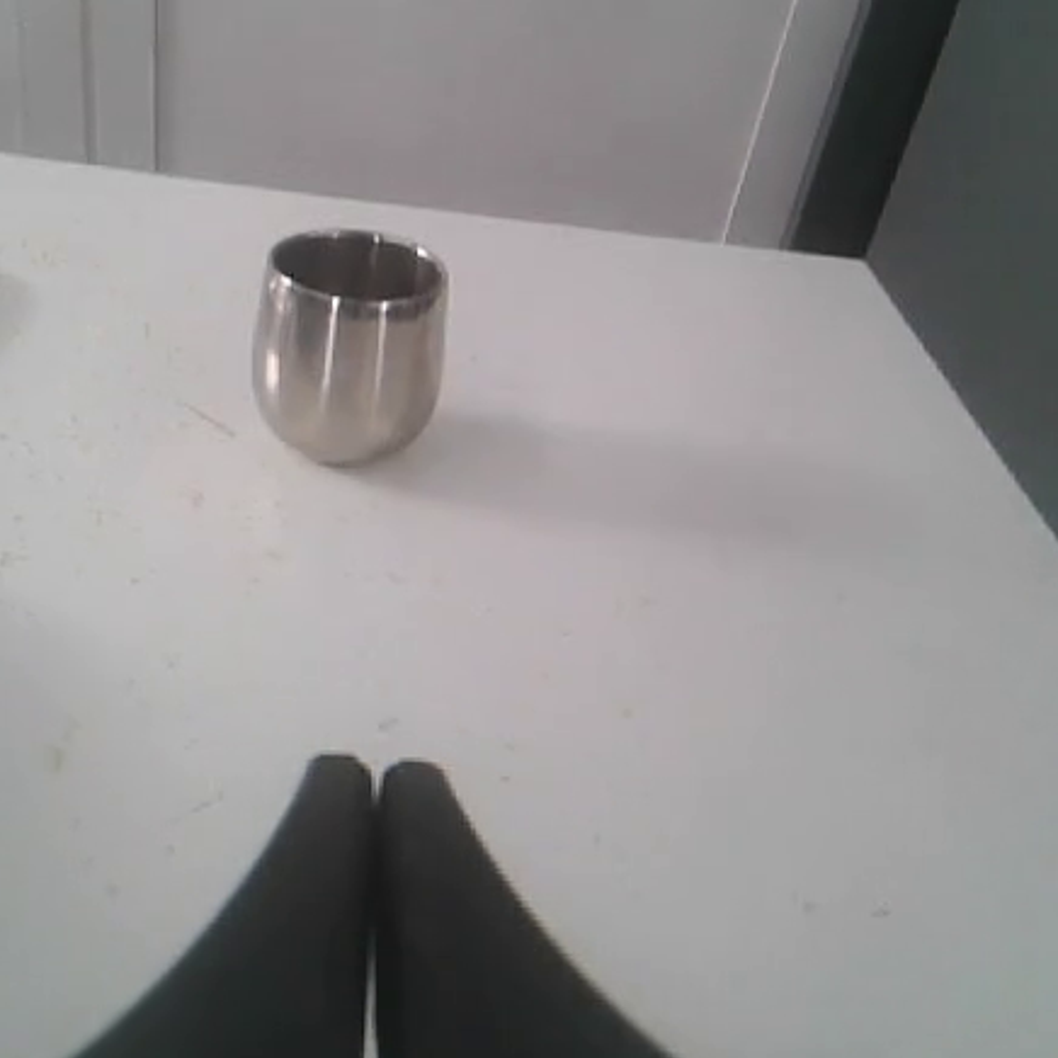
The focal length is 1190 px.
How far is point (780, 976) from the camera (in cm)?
30.0
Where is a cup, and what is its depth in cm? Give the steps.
Pixel: (365, 394)
Endpoints: (342, 465), (356, 230)
Size in pixels = sqrt((356 - 342)**2 + (465 - 230)**2) = 235 px
True size ~ 9.6 cm
Depth = focal length * true size / size in pixels = 1190 * 9.6 / 235 = 48.6 cm
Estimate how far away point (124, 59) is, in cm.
108.3
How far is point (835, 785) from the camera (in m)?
0.356
